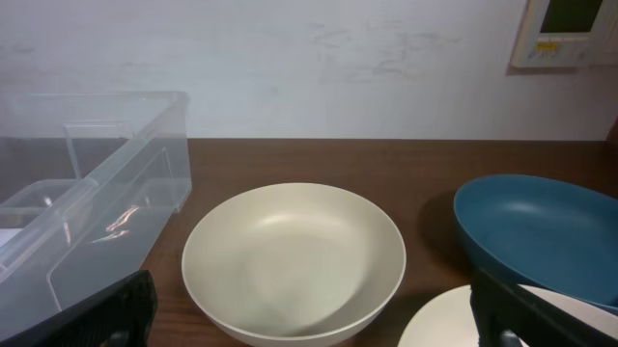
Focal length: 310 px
In this image, would the blue bowl @ <539, 222> be right or left of the white bowl @ <294, 253>?
Answer:
right
Does pushing the gripper 130 mm ahead make its fingertips undershoot the white bowl @ <294, 253>? Write 1 for yes and 0 for no.
Answer:
1
If the gripper moves 200 mm straight forward, do its fingertips undershoot the position level with the blue bowl @ <539, 222>? Write 1 for yes and 0 for no.
Answer:
1
